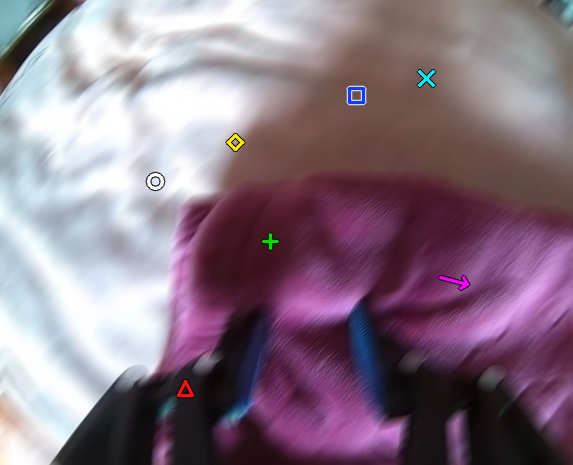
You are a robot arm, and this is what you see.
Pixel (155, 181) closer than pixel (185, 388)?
No
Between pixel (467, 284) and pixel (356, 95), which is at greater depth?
pixel (356, 95)
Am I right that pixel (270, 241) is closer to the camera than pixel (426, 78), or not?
Yes
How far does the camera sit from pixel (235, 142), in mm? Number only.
187
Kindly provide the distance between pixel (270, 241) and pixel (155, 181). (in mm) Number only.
133
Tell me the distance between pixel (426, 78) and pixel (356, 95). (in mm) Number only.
70
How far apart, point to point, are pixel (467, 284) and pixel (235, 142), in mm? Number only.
171
